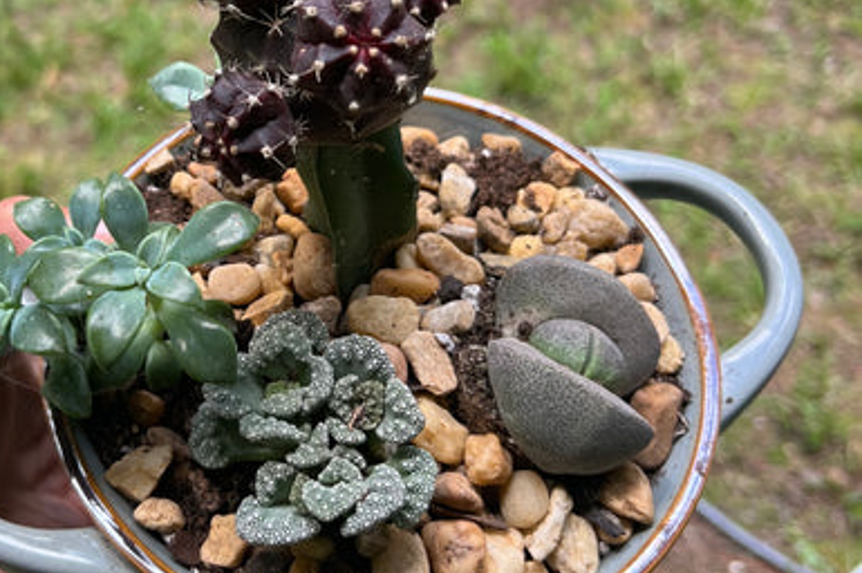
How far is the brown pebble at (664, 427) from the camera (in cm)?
30.4
